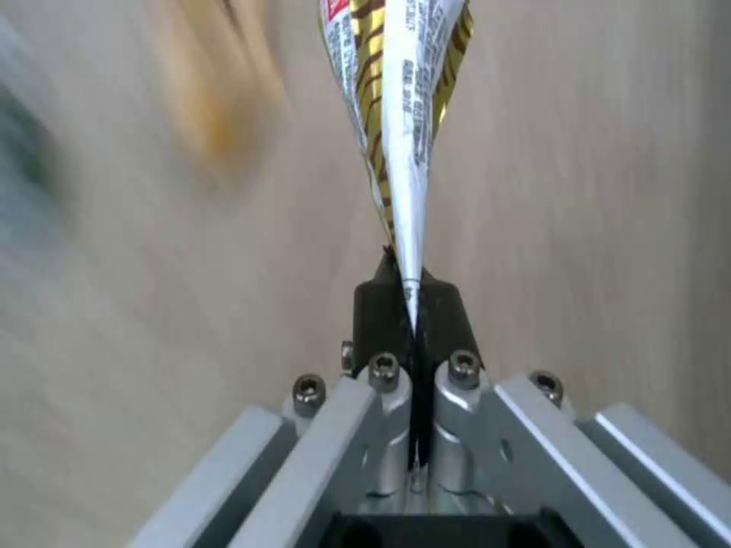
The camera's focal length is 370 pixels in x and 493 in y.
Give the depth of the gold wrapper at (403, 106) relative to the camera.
12.2 centimeters.
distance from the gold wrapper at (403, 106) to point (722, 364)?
31.4 centimeters.
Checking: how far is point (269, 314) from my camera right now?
32.2 centimeters.
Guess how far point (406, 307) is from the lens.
12.1 centimeters.
